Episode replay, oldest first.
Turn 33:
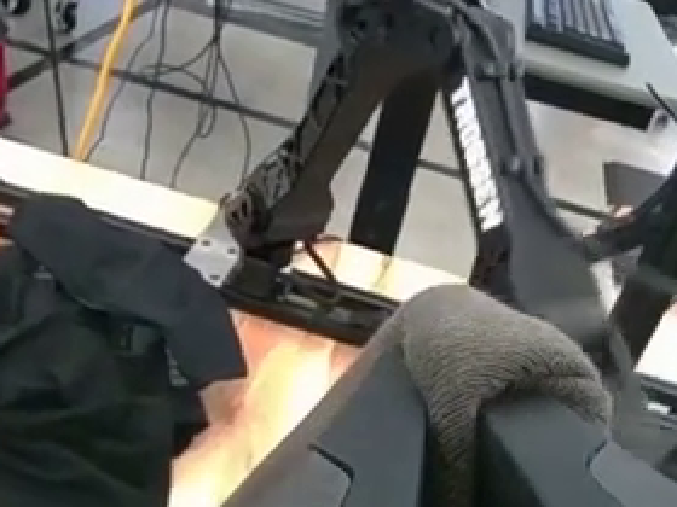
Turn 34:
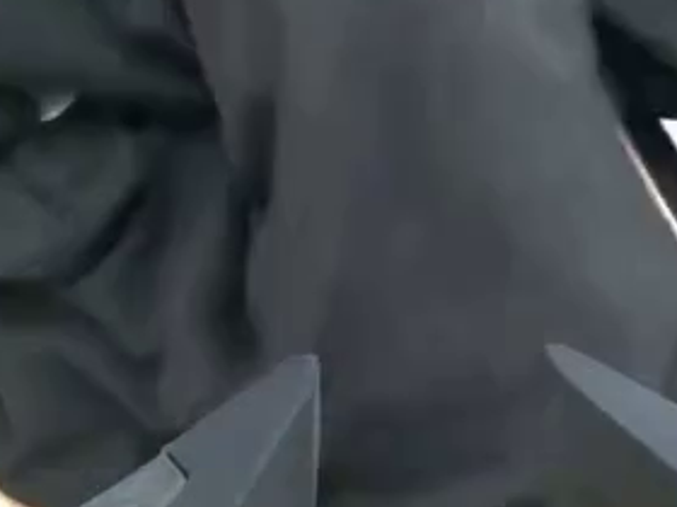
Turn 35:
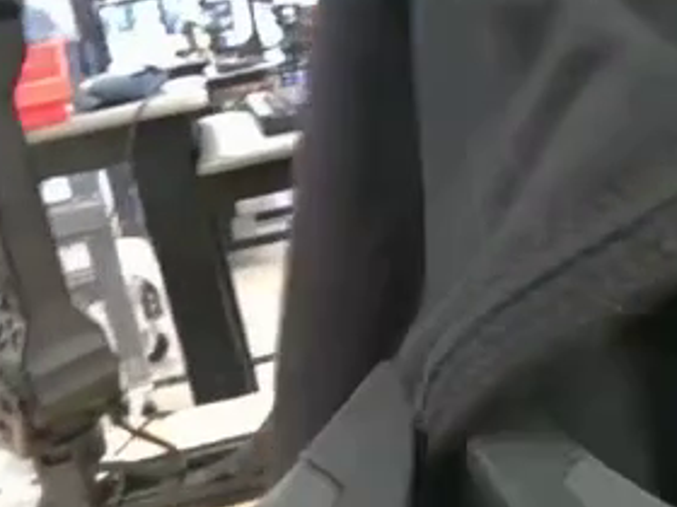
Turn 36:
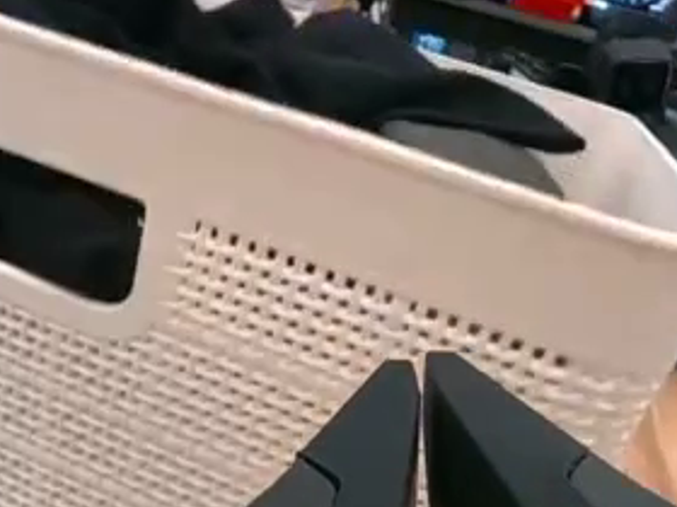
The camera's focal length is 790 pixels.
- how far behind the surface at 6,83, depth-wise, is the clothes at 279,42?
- Approx. 6 inches
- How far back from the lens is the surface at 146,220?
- Approx. 6 inches
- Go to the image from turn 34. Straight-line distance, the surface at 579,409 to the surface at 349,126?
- Approx. 4 inches
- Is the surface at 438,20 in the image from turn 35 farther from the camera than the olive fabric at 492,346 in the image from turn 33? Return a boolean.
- True
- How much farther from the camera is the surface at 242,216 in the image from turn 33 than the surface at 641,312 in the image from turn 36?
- 25 inches
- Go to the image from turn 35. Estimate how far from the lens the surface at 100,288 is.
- Approx. 85 inches
